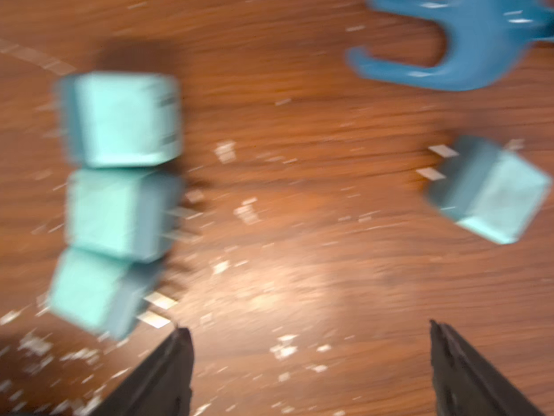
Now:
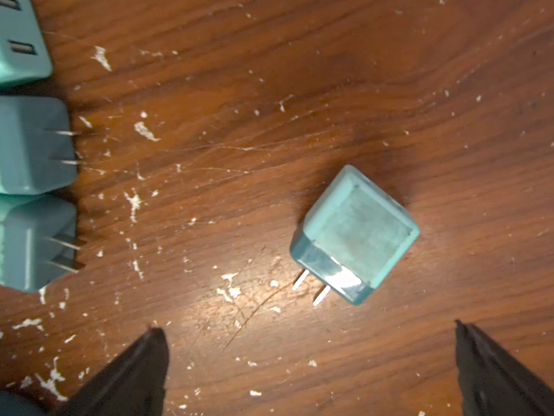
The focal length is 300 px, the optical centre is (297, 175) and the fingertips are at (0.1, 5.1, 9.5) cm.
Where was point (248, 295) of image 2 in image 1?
[298, 356]
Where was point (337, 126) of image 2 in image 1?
[402, 240]
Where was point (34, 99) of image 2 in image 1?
[169, 182]
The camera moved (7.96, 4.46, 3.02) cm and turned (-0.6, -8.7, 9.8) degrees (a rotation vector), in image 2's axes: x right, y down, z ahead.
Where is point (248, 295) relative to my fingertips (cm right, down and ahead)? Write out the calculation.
In image 1: (298, 356)
Lens distortion: small
With the camera's turn undone = (298, 356) rotated by (0.6, 8.7, -9.8) degrees = (375, 349)
Disparity in x = 375 - 248 = 127 px
Pixels from centre = 375 - 297 = 78 px
Depth = (focal length · move right - pixels from centre · move ahead) / disparity = (300 · 7.96 - 78 · 3.02) / 127 = (2388 - 235.56) / 127 = 2152.44 / 127 = 16.9 cm
Right of the camera ≈ -2.7 cm
Down from the camera ≈ 6.3 cm
Offset = (right, down, depth) - fingertips = (-2.7, 6.3, 16.9) - (0.1, 5.1, 9.5) = (-2.8, 1.2, 7.4) cm
Is that point where the fingertips would close? no
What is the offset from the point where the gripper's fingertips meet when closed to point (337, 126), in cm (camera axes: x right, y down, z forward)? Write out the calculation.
In image 1: (402, 240)
Lens distortion: small
With the camera's turn undone = (402, 240) rotated by (0.6, 8.7, -9.8) degrees = (466, 217)
Disparity in x = 466 - 337 = 129 px
Pixels from centre = 466 - 297 = 169 px
Depth = (focal length · move right - pixels from centre · move ahead) / disparity = (300 · 7.96 - 169 · 3.02) / 129 = (2388 - 510.38) / 129 = 1877.62 / 129 = 14.6 cm
Right of the camera ≈ 2.0 cm
Down from the camera ≈ -2.2 cm
Offset = (right, down, depth) - fingertips = (2.0, -2.2, 14.6) - (0.1, 5.1, 9.5) = (1.9, -7.3, 5.1) cm
Is that point where the fingertips would close? no
